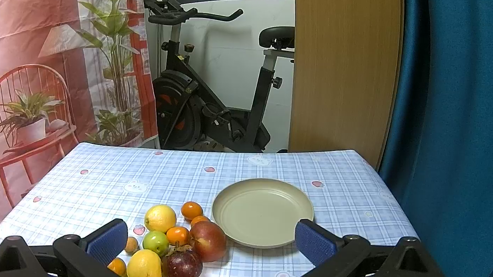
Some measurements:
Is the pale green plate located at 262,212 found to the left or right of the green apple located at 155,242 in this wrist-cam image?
Right

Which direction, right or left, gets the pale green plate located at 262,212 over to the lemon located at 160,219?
Left

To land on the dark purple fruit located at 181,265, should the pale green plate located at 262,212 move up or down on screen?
Down

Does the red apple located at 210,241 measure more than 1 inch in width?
Yep

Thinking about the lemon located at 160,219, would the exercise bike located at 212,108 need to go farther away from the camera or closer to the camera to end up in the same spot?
Closer

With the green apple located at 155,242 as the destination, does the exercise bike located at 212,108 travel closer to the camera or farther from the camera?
Closer

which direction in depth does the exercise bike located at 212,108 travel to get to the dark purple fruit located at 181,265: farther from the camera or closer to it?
Closer

